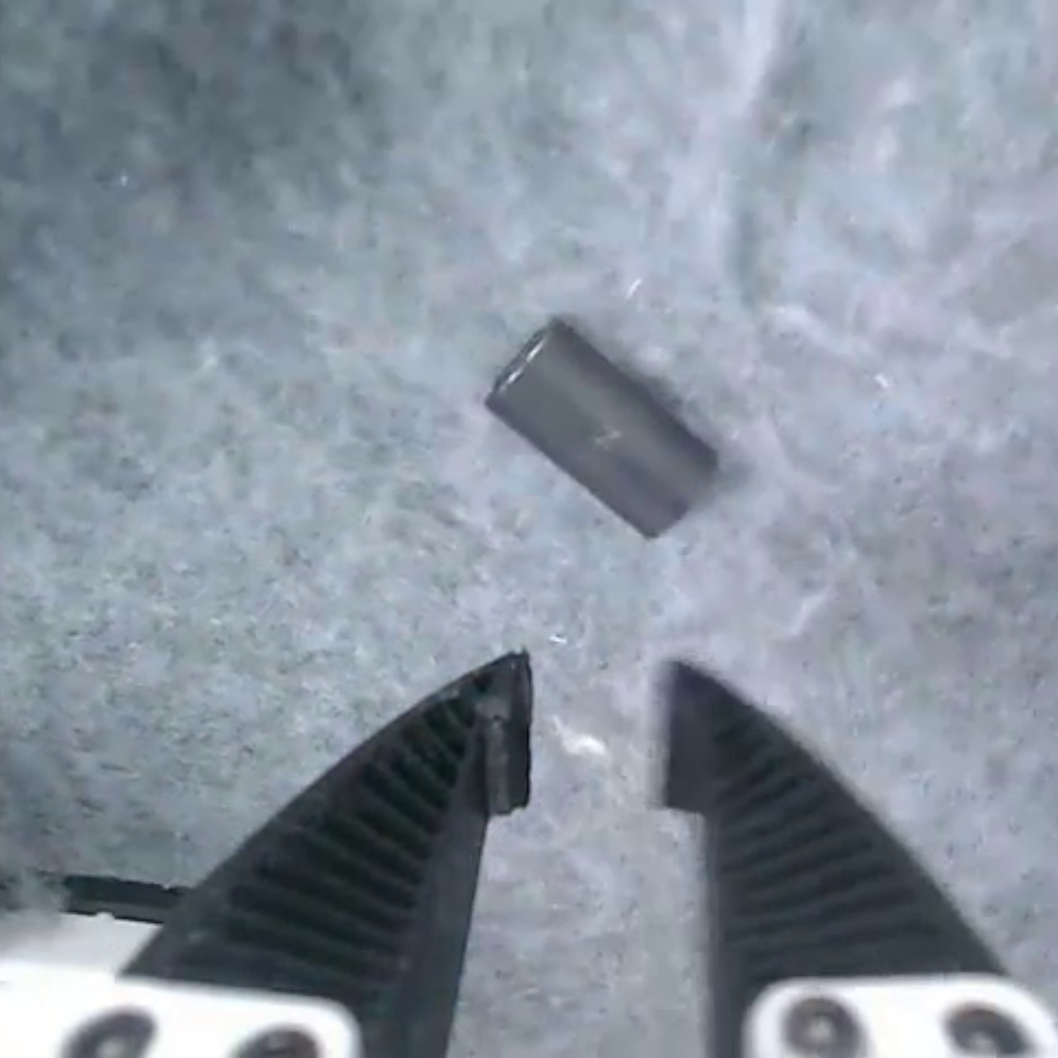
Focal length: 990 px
Q: Give me the depth of the short black sleeve. (Unit: cm) Format: JSON
A: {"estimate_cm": 16.8}
Q: What is the real-world size of the short black sleeve at its longest in cm? Format: JSON
A: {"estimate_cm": 4.1}
Q: What's the short black sleeve's width in cm? Format: JSON
A: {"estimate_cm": 2.2}
